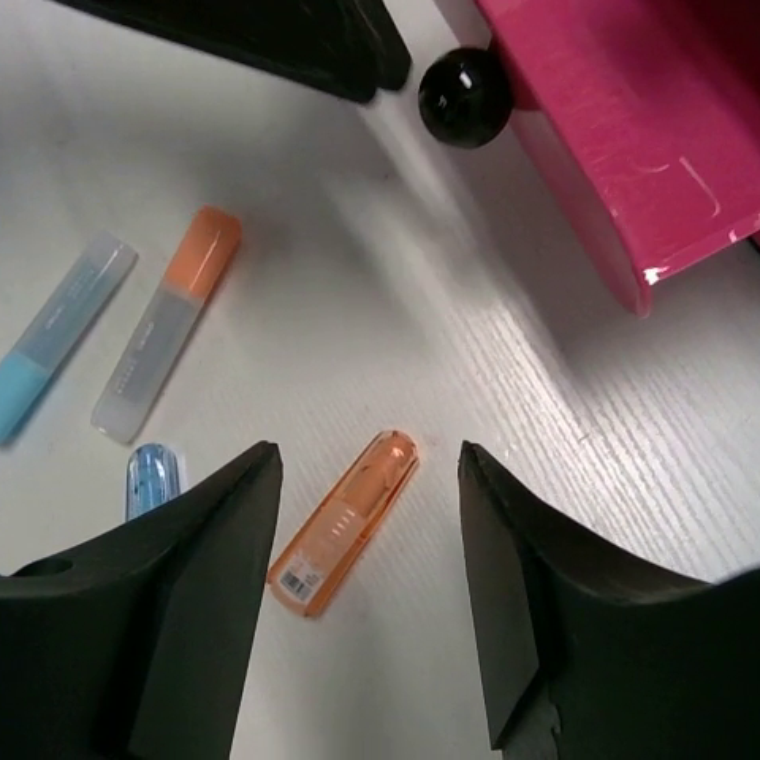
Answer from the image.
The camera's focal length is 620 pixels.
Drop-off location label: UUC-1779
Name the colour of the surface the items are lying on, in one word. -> White
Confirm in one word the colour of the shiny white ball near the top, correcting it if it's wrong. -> Black
I need to center on the open drawer @ (680,127). Shift left or right? Reply in plain English. -> Pretty sure it's right.
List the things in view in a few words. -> Two capped markers, translucent orange item, translucent blue item, pink drawer with knob, dark gripper fingers
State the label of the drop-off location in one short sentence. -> The drop-off location is labelled UUC-1779.
Does the hand's line of travel pass the orange marker @ (344,523) at a distance of 0.05 meters or less? -> no
